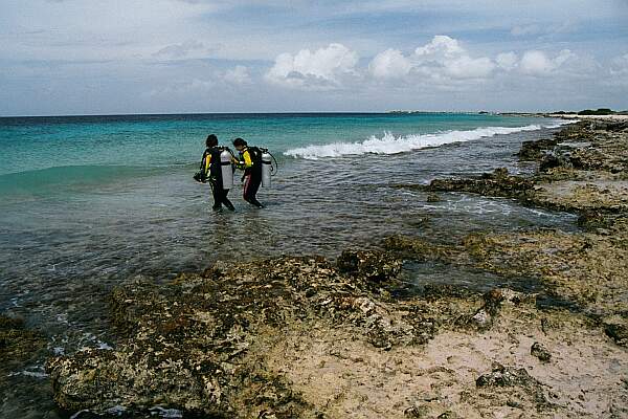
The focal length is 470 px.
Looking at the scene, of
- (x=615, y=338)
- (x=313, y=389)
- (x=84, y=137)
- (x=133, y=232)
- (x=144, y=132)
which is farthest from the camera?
(x=144, y=132)

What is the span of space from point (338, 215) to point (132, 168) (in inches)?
581

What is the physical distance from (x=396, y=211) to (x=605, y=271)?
5709 mm

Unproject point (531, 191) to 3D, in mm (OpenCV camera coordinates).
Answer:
(6644, -560, 14492)

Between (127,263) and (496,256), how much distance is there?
6512 mm

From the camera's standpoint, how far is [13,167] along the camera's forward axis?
79.4 ft

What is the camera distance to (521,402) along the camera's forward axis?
4168mm

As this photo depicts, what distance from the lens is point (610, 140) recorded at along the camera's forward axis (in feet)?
102

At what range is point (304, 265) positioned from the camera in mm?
7090

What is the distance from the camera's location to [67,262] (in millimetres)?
8398

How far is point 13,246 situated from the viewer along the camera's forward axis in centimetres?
941

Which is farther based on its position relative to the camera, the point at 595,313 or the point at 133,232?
the point at 133,232

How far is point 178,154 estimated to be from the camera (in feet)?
99.1

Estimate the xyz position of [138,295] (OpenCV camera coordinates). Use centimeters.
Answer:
(-245, 120, 661)

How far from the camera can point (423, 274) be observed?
7496 millimetres

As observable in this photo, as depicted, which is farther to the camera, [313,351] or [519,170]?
[519,170]

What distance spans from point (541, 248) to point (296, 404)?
6.30m

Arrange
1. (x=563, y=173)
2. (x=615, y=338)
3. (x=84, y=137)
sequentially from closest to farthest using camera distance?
(x=615, y=338), (x=563, y=173), (x=84, y=137)

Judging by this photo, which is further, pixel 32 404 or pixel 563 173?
pixel 563 173

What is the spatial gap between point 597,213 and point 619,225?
1.29m

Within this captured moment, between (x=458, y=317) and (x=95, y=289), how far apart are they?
5227 millimetres

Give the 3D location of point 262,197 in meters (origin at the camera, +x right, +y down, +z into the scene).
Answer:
(-1.62, -0.38, 14.85)

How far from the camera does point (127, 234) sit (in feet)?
33.8
